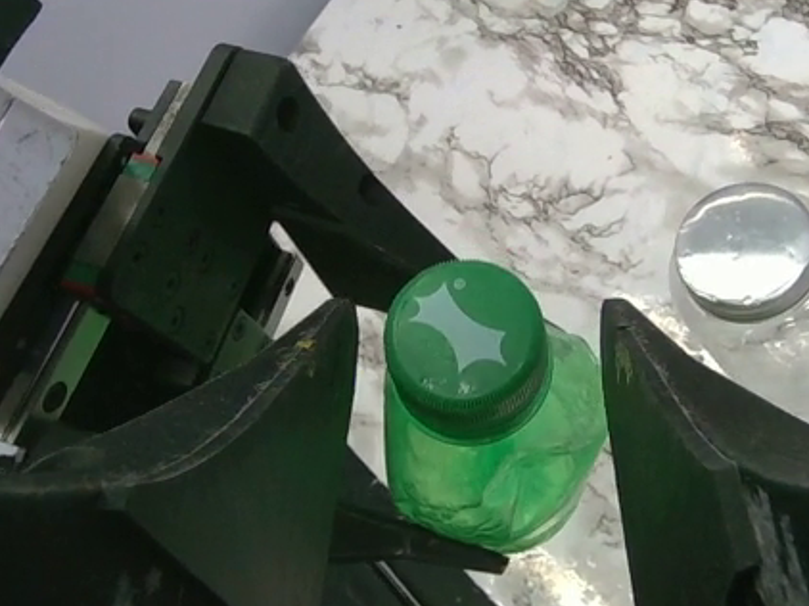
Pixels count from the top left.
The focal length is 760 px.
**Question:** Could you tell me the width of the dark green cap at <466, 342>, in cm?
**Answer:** 2.8 centimeters

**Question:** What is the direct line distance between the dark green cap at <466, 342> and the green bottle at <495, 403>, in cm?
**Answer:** 1.2 centimeters

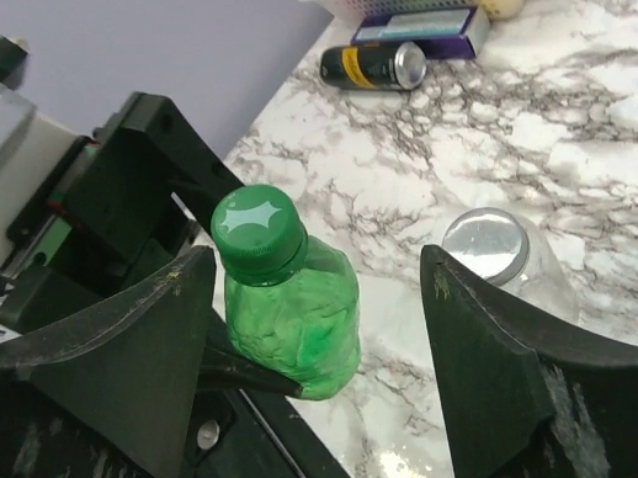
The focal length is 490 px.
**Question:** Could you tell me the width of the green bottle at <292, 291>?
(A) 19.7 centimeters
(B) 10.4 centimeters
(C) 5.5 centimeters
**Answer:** (C) 5.5 centimeters

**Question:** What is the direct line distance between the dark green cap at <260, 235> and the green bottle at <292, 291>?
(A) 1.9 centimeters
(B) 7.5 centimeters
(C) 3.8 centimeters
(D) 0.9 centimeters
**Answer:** (C) 3.8 centimeters

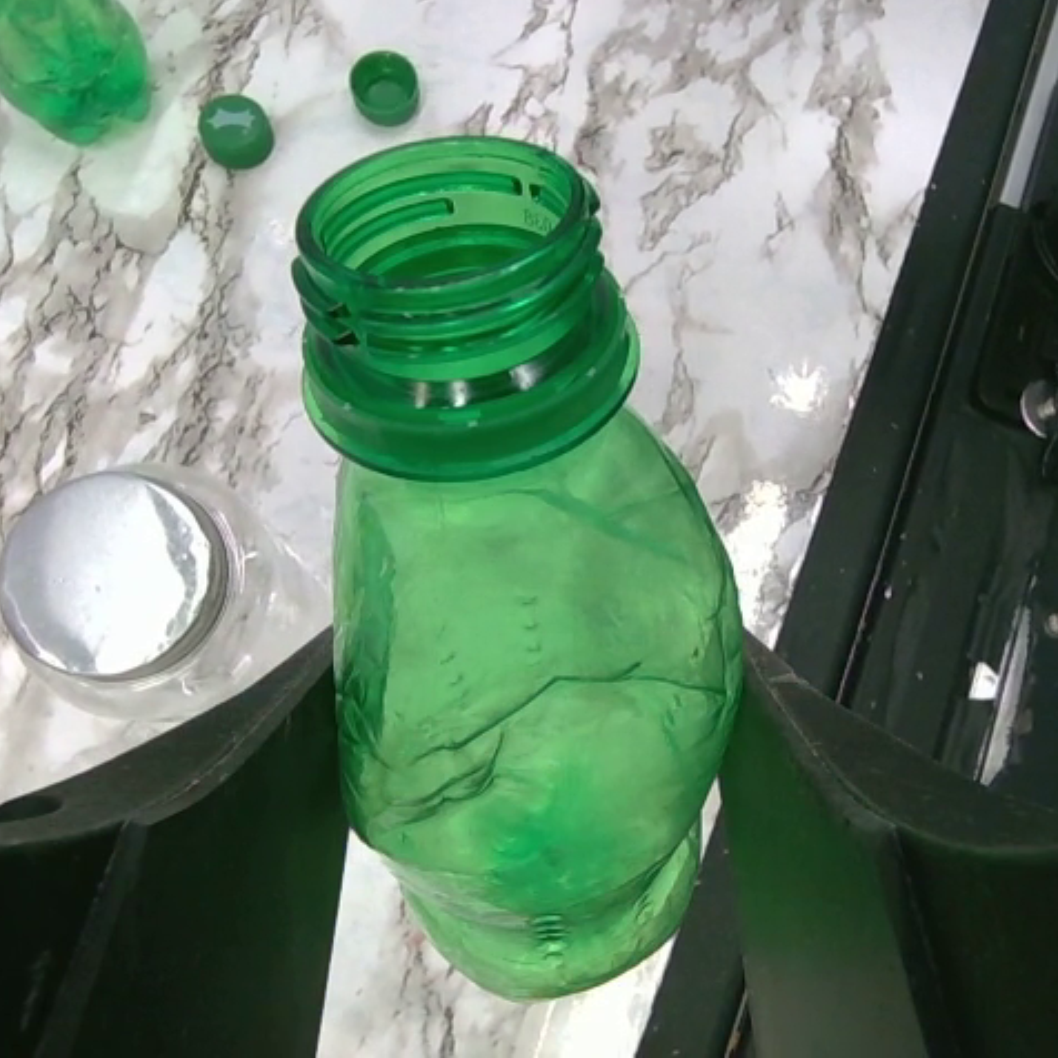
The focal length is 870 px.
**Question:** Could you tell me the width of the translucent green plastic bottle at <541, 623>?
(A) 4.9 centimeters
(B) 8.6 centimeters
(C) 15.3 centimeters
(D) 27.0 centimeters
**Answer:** (A) 4.9 centimeters

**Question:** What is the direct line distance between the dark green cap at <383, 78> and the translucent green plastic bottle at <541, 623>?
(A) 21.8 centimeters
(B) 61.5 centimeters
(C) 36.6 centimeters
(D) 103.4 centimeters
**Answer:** (C) 36.6 centimeters

